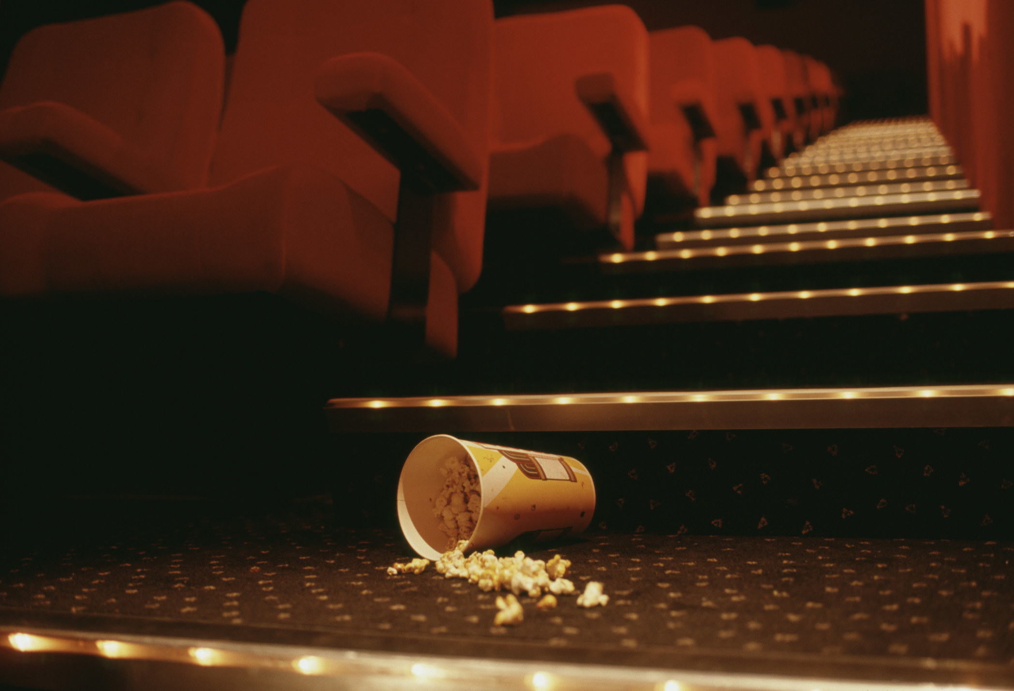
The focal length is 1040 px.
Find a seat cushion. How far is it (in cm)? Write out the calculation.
Location: (551, 179)
Edges: (490, 166), (607, 190)
Span in the image = √((607 − 490)² + (190 − 166)²) = 119 px
Actual span ≈ 40.2 cm
Distance from the camera = focal length × actual span ÷ span in the image = 1040 × 40.2 ÷ 119 = 351.3 cm
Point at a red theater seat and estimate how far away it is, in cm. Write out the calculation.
Location: (683, 114)
Edges: (681, 26), (683, 195)
Span in the image = √((683 − 681)² + (195 − 26)²) = 169 px
Actual span ≈ 76.7 cm
Distance from the camera = focal length × actual span ÷ span in the image = 1040 × 76.7 ÷ 169 = 472.0 cm
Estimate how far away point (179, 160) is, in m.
3.354
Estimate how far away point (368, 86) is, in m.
2.423
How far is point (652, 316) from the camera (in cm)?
291.7
